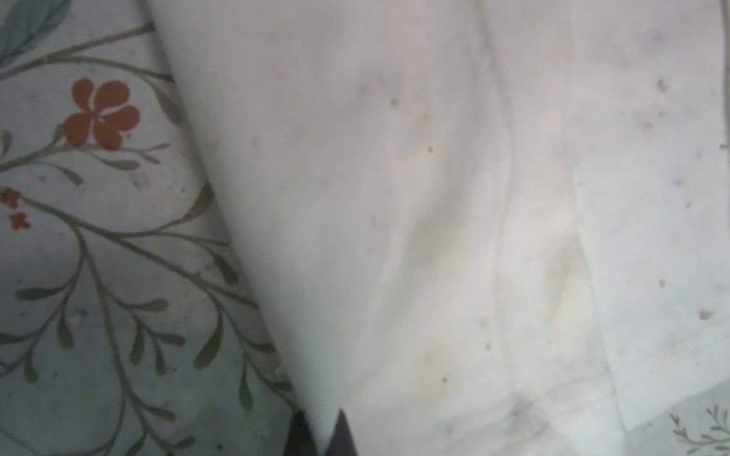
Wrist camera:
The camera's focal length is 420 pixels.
- more remote of point <636, 200> and point <173, 199>: point <636, 200>
- distance from point <49, 87> to point <636, 200> (centimetres): 15.2
- point <94, 255> observed depth (centimetres): 8.9
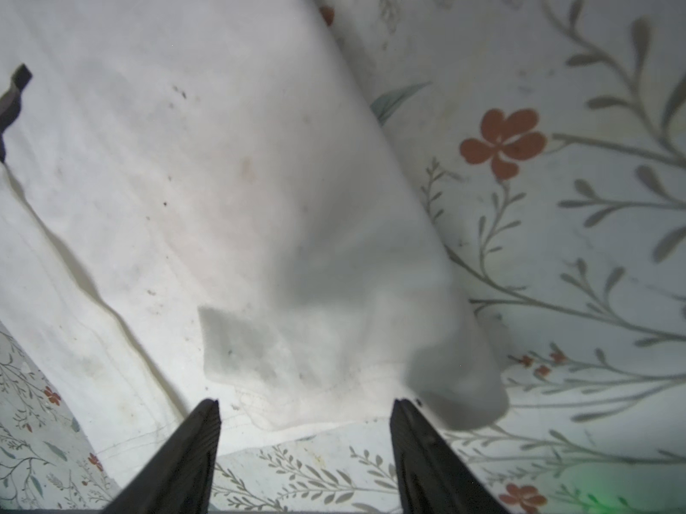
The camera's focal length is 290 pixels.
- distance from point <407, 487> to point <203, 408> (centimetres): 6.7
- point <242, 134> observed depth (centimetres): 9.9
